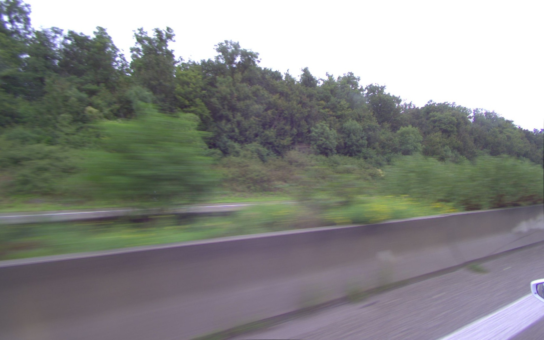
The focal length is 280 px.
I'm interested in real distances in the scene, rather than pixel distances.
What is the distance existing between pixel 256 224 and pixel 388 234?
1.90 m

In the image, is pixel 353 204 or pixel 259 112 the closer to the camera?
pixel 353 204

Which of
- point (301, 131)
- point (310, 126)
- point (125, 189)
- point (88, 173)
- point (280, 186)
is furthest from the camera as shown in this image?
point (301, 131)

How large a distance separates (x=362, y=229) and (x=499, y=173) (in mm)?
4311

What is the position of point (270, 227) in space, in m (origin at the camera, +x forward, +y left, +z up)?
(3.51, 0.04, -0.68)

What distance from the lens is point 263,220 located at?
13.1 feet

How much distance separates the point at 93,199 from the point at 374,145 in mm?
46960

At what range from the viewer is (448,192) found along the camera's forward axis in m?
5.27

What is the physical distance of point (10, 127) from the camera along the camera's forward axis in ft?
85.0

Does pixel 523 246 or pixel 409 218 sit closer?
pixel 409 218

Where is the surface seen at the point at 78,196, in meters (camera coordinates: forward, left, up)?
(3.82, 2.68, -0.32)

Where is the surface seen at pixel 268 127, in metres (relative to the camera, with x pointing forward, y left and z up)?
(40.72, 0.76, 6.27)

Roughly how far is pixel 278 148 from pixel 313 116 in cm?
1473

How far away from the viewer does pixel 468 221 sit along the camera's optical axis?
5.24 meters

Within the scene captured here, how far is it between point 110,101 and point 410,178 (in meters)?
36.2

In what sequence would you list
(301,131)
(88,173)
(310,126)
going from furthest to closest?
(301,131) → (310,126) → (88,173)

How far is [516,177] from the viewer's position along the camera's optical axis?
20.2ft

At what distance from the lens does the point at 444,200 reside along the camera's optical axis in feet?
19.8

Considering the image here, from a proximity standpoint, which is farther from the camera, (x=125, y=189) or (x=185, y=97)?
(x=185, y=97)

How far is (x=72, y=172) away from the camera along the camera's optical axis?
3.91 m

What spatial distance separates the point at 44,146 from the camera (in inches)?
889

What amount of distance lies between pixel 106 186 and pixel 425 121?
246 feet

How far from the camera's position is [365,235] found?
3.80 meters
